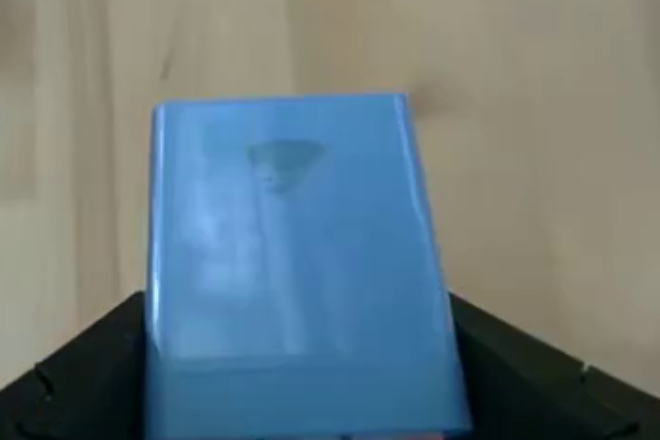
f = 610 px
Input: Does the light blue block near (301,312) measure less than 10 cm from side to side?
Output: Yes
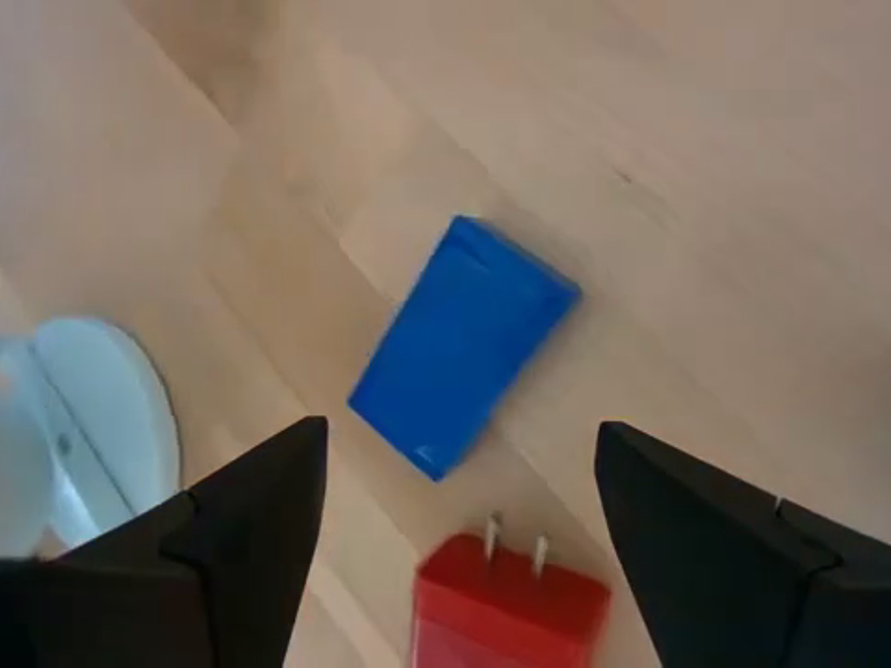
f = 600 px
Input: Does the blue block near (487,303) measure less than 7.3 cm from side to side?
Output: Yes
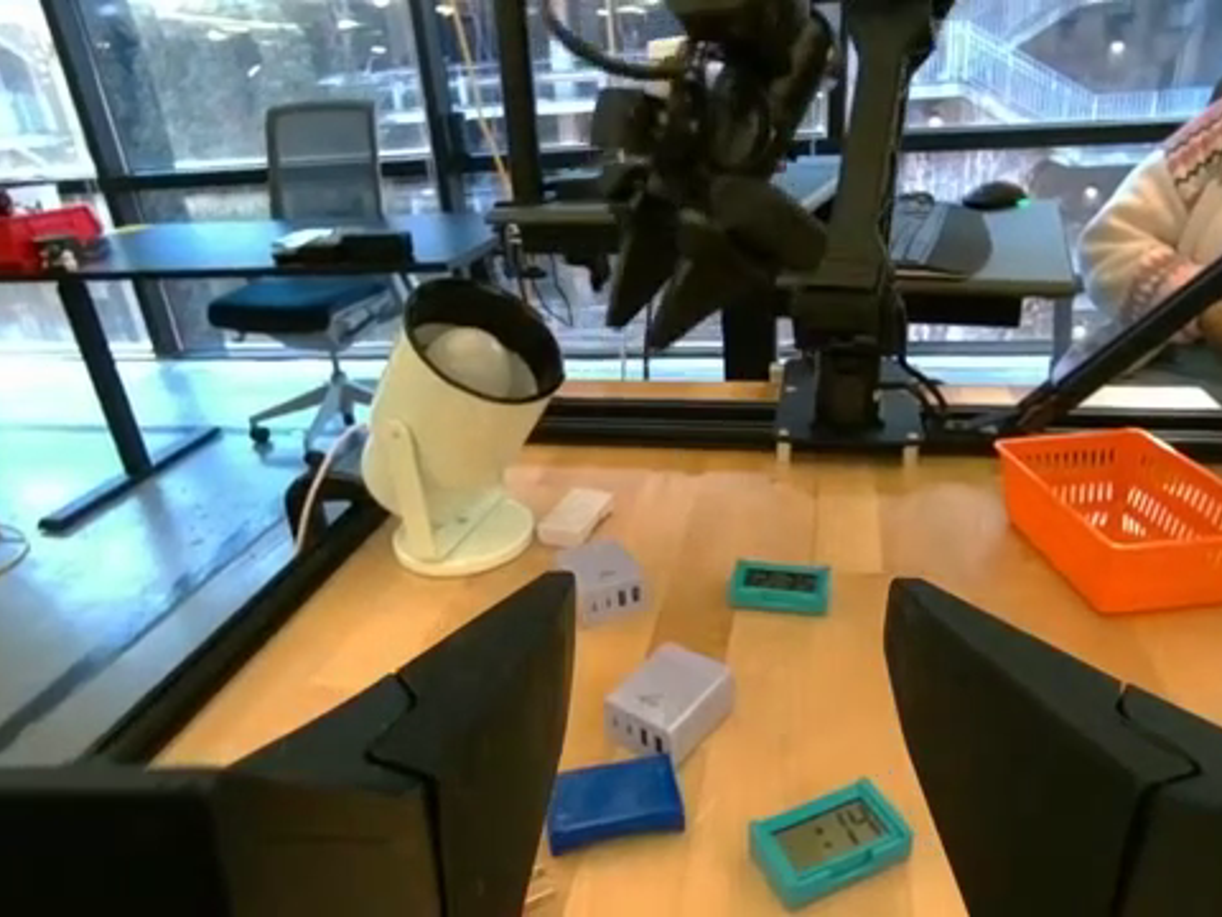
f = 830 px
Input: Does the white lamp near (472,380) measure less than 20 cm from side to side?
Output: Yes
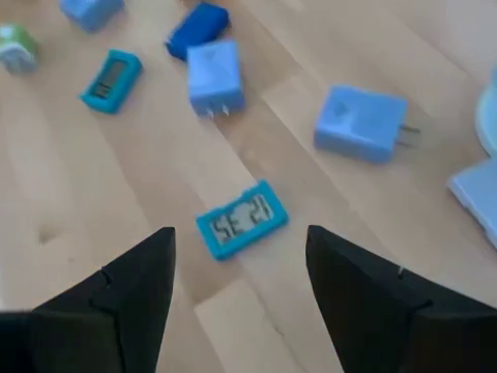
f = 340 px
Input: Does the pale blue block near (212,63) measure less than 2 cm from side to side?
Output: No
